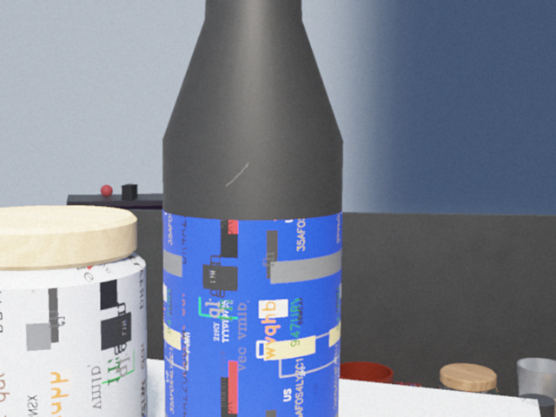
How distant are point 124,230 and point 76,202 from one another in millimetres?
2028

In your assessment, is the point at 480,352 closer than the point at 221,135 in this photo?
No

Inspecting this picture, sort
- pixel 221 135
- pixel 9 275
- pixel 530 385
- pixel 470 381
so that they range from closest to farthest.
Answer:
1. pixel 221 135
2. pixel 9 275
3. pixel 470 381
4. pixel 530 385

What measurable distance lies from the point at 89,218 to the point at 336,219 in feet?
0.321

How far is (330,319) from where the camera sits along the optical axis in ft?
0.771

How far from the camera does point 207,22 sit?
0.231 meters

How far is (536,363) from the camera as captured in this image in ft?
3.707

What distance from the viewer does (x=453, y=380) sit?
3.068ft

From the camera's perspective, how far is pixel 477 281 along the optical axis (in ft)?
4.440

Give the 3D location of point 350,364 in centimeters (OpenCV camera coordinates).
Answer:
(11.3, 24.3, 113.8)

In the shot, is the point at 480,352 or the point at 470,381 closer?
the point at 470,381

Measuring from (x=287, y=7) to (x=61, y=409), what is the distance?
0.156 meters

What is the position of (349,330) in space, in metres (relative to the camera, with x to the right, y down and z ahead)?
(0.135, 0.229, 1.373)

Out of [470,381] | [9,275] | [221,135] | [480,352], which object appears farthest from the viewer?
[480,352]

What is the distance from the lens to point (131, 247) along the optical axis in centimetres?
27.7

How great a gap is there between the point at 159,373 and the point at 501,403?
0.622 ft

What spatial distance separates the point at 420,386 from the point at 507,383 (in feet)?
0.954

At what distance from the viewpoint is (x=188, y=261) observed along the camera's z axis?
0.225 m

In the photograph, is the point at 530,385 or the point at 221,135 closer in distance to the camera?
the point at 221,135

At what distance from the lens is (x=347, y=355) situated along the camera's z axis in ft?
4.523

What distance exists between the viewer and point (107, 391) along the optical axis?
263 mm

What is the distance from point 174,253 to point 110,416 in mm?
76

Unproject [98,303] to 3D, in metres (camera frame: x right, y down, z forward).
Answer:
(-0.063, 0.034, 0.257)
